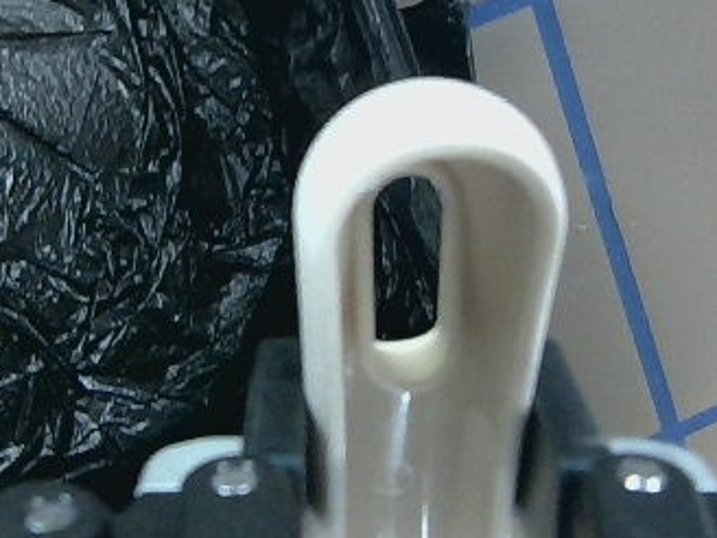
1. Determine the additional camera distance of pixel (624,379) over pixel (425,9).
8.0 centimetres
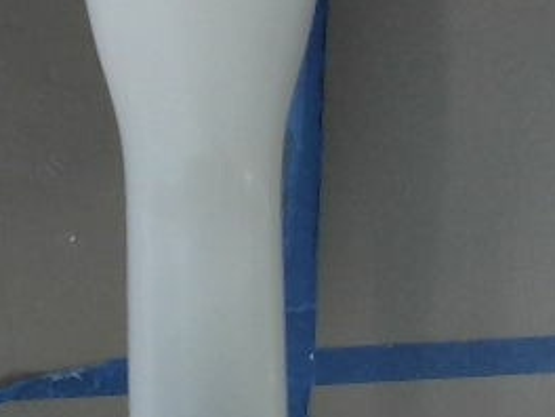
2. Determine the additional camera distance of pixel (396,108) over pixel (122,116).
7.6 centimetres
